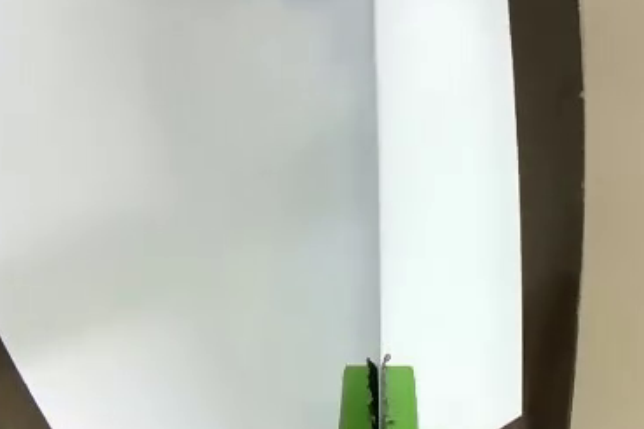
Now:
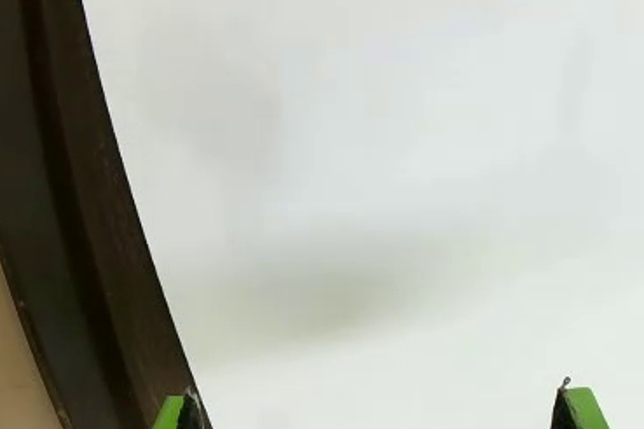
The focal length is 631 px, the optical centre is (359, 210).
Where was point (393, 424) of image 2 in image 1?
[191, 380]
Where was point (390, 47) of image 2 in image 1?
[126, 20]
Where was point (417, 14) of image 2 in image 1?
out of view
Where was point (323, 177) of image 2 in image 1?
[78, 148]
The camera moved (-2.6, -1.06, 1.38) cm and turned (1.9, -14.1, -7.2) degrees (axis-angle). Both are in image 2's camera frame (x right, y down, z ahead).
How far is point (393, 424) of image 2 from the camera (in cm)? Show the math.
In image 1: (191, 380)
Lens distortion: too large to triangulate
Estimated depth ≈ 21.4 cm
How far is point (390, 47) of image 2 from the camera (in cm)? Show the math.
In image 1: (126, 20)
Lens distortion: too large to triangulate
Estimated depth ≈ 17.1 cm
